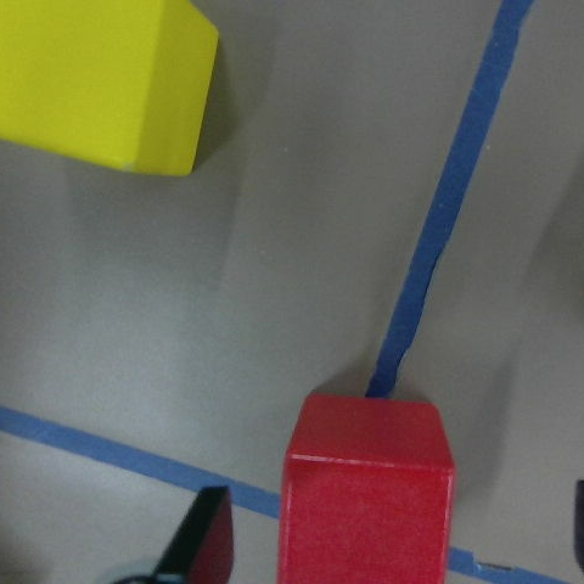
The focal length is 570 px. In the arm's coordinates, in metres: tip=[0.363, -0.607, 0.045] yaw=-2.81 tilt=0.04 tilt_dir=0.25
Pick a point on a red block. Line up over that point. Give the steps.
Red block: at (368, 504)
Spot straight below the gripper: (398, 490)
Gap right in the picture ~ -0.009 m
Gap up in the picture ~ -0.004 m
Picture right, in the arm's axes = (cos(yaw), sin(yaw)) = (cos(-2.81), sin(-2.81)) = (-0.946, -0.326)
Picture up, in the arm's axes = (-sin(yaw), cos(yaw)) = (0.326, -0.946)
Move = gap right * picture right + gap up * picture up = -0.009 * (-0.946, -0.326) + (-0.004) * (0.326, -0.946) = (0.007, 0.007) m
Goal = tip + move = (0.363, -0.607) + (0.007, 0.007) = (0.370, -0.600) m
Length of the move = sqrt(0.007**2 + 0.007**2) = 0.010 m
Already lined up (within 0.02 m)? 0.010 < 0.02, so yes
